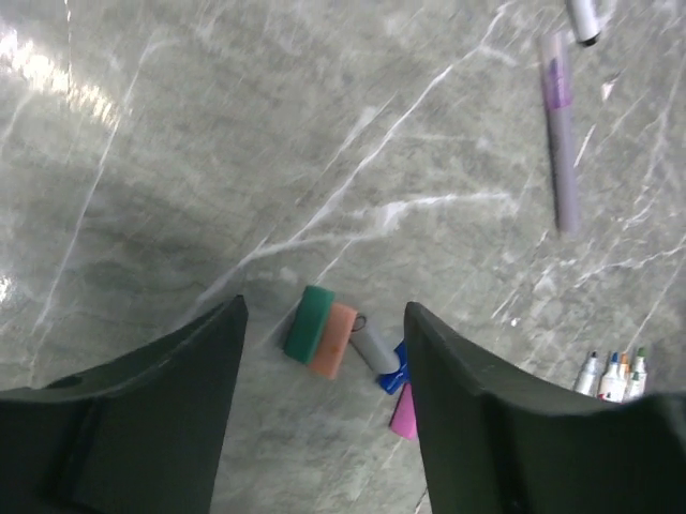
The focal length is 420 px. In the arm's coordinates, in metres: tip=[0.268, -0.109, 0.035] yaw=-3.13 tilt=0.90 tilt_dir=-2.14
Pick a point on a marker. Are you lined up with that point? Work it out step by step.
Marker: pixel (584, 21)
Spot straight below the gripper: (292, 294)
Error right in the picture ≈ 0.174 m
Error up in the picture ≈ 0.137 m
Picture right, in the arm's axes = (cos(yaw), sin(yaw)) = (cos(-3.13), sin(-3.13)) = (-1.000, -0.012)
Picture up, in the arm's axes = (-sin(yaw), cos(yaw)) = (0.012, -1.000)
Move = error right × picture right + error up × picture up = 0.174 × (-1.000, -0.012) + 0.137 × (0.012, -1.000) = (-0.172, -0.139) m
Goal = tip + move = (0.268, -0.109) + (-0.172, -0.139) = (0.096, -0.248) m
Length of the move = √((-0.172)² + (-0.139)²) = 0.221 m
Lined up (within 0.02 m)? 0.221 ≥ 0.02, so no
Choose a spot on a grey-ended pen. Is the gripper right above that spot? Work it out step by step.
Grey-ended pen: pixel (553, 43)
Spot straight below the gripper: (292, 294)
Error right in the picture ≈ 0.156 m
Error up in the picture ≈ 0.124 m
Picture right, in the arm's axes = (cos(yaw), sin(yaw)) = (cos(-3.13), sin(-3.13)) = (-1.000, -0.012)
Picture up, in the arm's axes = (-sin(yaw), cos(yaw)) = (0.012, -1.000)
Move = error right × picture right + error up × picture up = 0.156 × (-1.000, -0.012) + 0.124 × (0.012, -1.000) = (-0.155, -0.126) m
Goal = tip + move = (0.268, -0.109) + (-0.155, -0.126) = (0.113, -0.235) m
Length of the move = √((-0.155)² + (-0.126)²) = 0.200 m
Lined up (within 0.02 m)? 0.200 ≥ 0.02, so no
